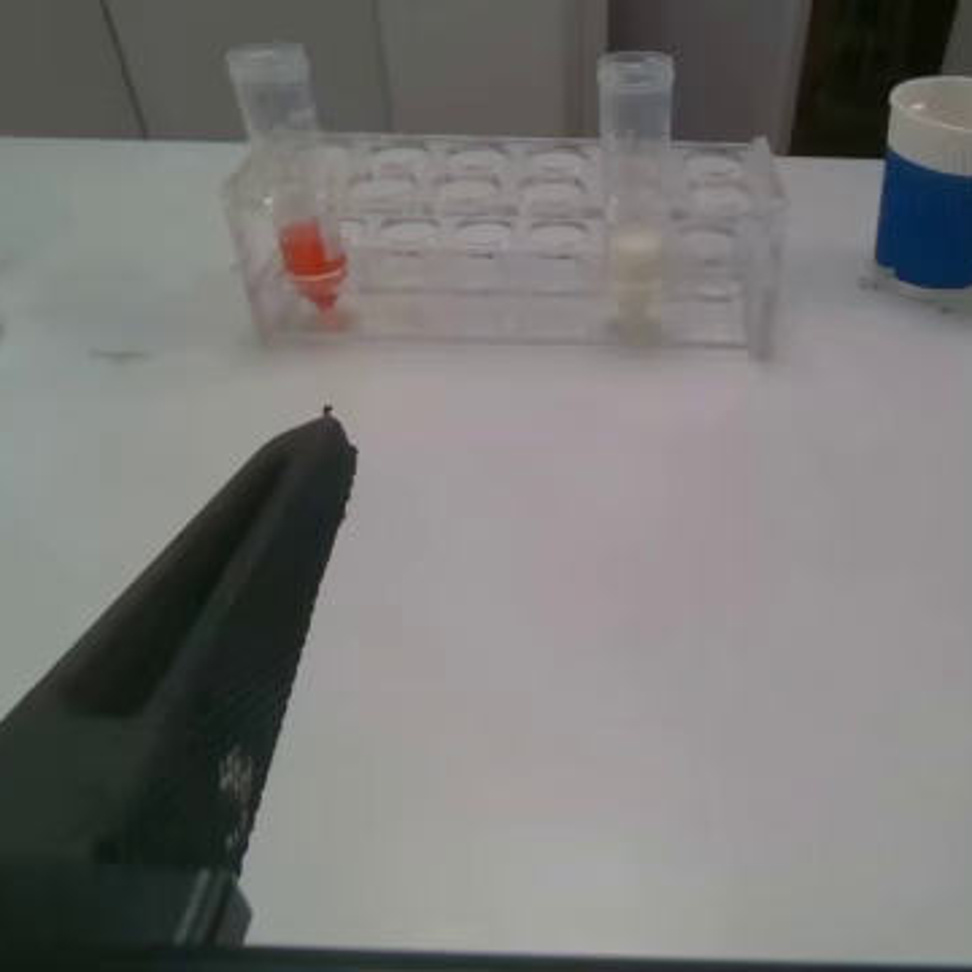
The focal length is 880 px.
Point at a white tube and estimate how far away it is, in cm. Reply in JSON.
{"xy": [638, 201], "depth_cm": 37.9}
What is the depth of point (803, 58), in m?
1.152
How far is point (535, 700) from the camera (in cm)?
27.0
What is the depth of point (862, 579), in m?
0.310
